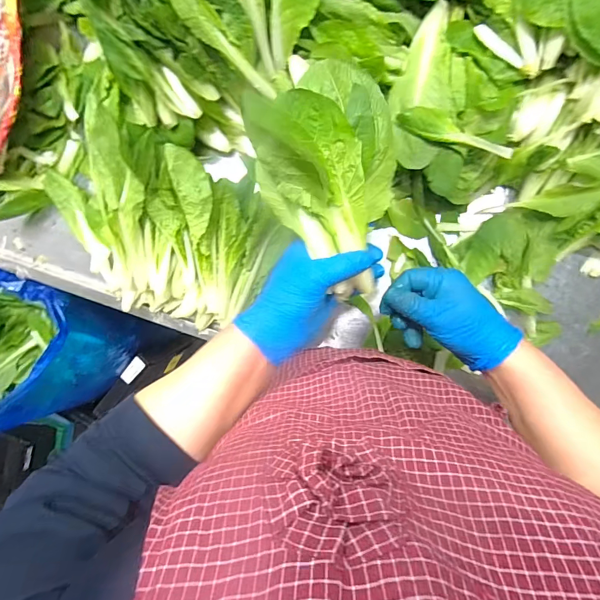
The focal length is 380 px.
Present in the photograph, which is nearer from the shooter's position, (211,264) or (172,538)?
(172,538)

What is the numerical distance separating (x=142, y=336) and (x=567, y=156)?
81.7 centimetres

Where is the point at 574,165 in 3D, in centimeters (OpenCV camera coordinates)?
(32.0, -15.7, 44.6)

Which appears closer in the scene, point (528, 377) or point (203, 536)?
point (203, 536)

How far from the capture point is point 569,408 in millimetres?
323

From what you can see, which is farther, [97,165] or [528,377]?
[97,165]

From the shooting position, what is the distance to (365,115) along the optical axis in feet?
1.03

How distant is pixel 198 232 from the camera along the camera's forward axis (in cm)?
46.9

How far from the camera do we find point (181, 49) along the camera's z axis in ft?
1.44

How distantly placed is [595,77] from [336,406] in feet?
1.37

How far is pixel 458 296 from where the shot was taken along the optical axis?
360mm

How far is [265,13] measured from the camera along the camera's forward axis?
0.43 meters

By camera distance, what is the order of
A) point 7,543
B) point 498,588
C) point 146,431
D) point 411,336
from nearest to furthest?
point 498,588 → point 7,543 → point 146,431 → point 411,336

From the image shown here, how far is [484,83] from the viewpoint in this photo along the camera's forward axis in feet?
1.35

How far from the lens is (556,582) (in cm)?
17.0

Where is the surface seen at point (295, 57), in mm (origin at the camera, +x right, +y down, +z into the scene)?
(-5, -292, 461)

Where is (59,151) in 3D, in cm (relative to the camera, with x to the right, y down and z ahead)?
(-38.7, -23.8, 61.5)

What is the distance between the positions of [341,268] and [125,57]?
37.3cm

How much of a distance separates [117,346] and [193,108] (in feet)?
1.73

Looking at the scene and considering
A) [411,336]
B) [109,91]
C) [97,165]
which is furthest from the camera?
[109,91]

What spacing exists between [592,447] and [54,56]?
853mm

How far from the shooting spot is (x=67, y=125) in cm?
60.1

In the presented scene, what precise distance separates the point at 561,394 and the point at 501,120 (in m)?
0.29
